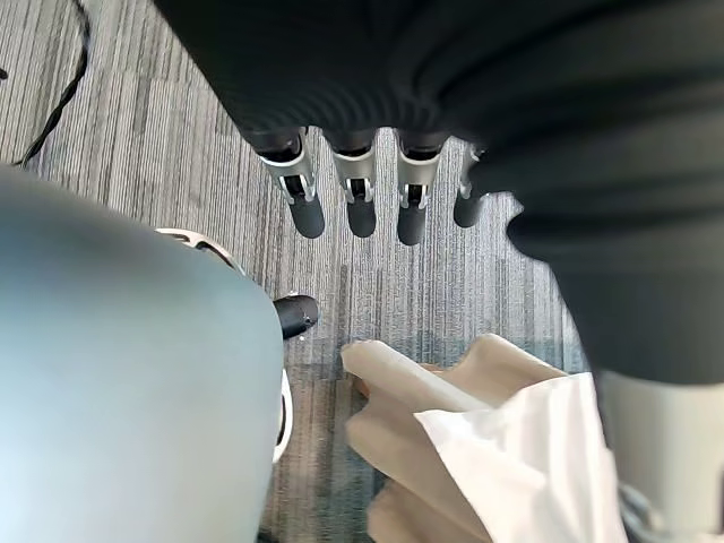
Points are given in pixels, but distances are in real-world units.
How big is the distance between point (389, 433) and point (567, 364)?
44.2 centimetres

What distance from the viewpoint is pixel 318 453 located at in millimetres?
582

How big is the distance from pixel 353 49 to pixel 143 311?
0.342ft

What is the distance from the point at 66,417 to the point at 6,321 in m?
0.028

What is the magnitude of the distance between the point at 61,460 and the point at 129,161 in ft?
1.965

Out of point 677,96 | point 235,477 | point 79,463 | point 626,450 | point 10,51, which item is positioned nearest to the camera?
point 677,96

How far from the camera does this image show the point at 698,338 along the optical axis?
52 mm

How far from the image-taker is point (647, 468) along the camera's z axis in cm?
6.2

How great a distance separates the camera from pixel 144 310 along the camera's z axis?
11.5 centimetres

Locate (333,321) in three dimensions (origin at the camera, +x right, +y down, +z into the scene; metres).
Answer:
(-0.068, 0.071, 0.601)

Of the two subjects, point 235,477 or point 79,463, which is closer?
point 79,463

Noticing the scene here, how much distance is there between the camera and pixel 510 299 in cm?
67.7

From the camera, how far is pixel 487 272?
670 mm

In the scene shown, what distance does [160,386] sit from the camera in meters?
0.112

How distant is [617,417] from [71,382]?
13.0 centimetres

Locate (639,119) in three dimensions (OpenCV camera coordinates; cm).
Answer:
(3.5, -2.1, 4.4)

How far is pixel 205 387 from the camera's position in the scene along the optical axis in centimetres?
12.9

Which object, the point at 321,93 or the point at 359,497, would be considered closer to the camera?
the point at 321,93

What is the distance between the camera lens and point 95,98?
21.22 inches

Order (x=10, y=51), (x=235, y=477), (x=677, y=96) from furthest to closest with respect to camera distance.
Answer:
1. (x=10, y=51)
2. (x=235, y=477)
3. (x=677, y=96)

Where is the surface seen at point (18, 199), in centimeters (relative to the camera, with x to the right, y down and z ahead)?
(-10.2, -2.4, 9.8)

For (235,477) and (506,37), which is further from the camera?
(235,477)

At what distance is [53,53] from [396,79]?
29.87 inches
